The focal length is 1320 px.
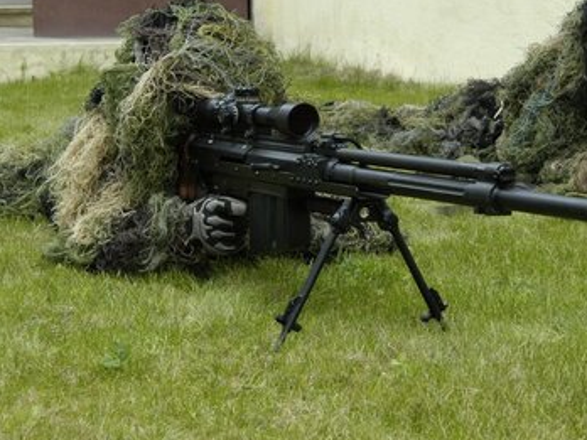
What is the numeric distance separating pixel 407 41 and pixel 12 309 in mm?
8621

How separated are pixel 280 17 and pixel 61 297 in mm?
10258

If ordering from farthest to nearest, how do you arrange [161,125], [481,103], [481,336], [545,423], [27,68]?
1. [27,68]
2. [481,103]
3. [161,125]
4. [481,336]
5. [545,423]

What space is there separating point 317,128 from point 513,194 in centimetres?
127

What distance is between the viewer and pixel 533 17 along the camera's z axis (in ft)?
38.6

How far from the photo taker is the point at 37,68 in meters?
14.2

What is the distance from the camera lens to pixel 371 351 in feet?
15.8

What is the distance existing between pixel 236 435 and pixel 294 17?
11562 millimetres

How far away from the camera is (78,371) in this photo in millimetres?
4675

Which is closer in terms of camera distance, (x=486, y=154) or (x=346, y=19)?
(x=486, y=154)

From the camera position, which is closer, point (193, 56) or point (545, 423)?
point (545, 423)

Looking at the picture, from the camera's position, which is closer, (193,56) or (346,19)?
(193,56)

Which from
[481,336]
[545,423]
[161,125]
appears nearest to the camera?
[545,423]

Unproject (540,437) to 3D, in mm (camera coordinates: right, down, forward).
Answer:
(746, 657, 3986)

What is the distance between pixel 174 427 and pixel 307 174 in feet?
4.26

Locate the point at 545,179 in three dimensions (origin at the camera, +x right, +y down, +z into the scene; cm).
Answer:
(150, -24, 781)

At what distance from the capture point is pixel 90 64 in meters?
14.4

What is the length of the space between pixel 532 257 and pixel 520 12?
612 cm

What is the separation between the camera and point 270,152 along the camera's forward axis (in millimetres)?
5376

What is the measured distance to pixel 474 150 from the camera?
849 cm

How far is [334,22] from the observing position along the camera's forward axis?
1459cm

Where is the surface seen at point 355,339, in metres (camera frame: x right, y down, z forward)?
(0.23, 0.45, 4.93)

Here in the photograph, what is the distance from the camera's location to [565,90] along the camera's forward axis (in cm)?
789
